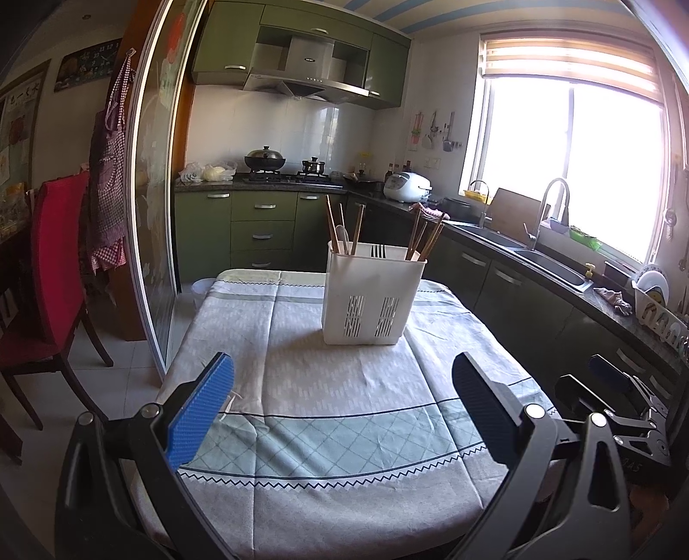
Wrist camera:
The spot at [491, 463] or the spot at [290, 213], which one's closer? the spot at [491, 463]
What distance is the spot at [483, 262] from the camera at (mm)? 998 millimeters
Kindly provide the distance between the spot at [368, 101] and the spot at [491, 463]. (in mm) 2550 millimeters
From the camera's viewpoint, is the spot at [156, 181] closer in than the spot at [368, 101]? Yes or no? yes
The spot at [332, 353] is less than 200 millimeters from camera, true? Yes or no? no
